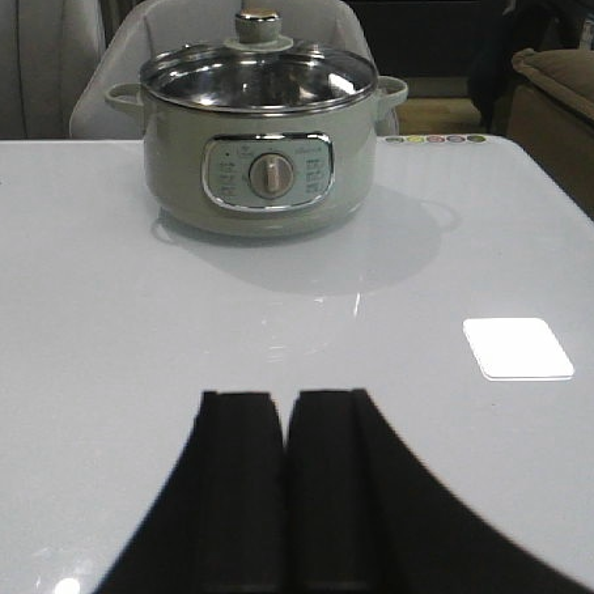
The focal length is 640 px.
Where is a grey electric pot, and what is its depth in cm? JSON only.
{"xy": [258, 123], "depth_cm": 56.4}
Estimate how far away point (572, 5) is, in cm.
183.5
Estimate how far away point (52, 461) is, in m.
0.412
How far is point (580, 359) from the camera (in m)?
0.504
